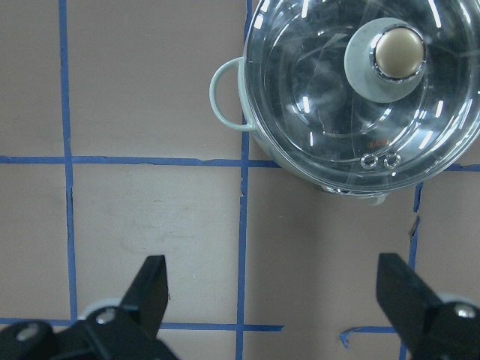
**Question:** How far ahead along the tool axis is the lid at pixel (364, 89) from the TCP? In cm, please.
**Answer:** approx. 15.8 centimetres

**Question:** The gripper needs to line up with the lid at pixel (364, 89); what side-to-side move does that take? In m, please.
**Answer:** 0.084 metres to the right

